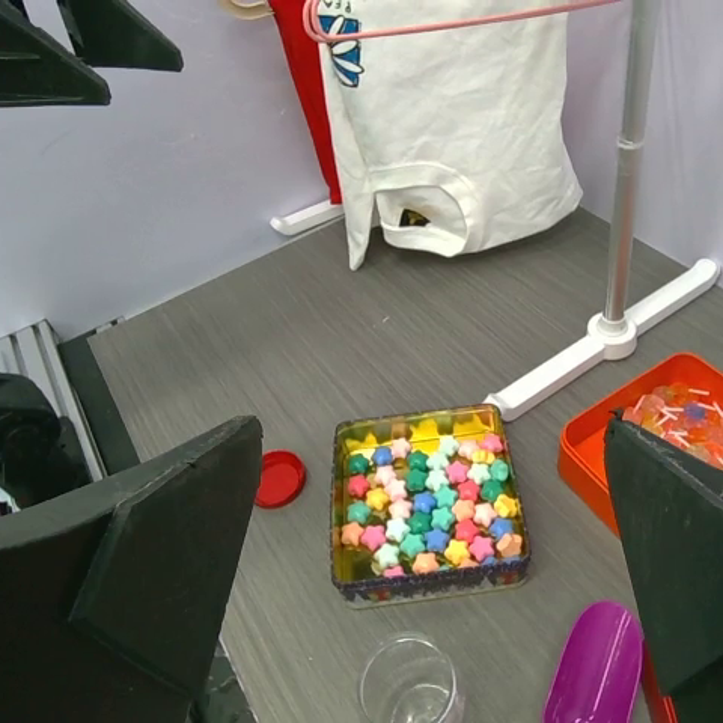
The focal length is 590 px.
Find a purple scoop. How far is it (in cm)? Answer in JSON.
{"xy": [598, 669], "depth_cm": 44.4}
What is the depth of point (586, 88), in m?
0.778
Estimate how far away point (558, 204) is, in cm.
79.0
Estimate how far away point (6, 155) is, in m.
0.697
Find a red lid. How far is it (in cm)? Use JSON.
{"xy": [283, 473], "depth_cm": 62.2}
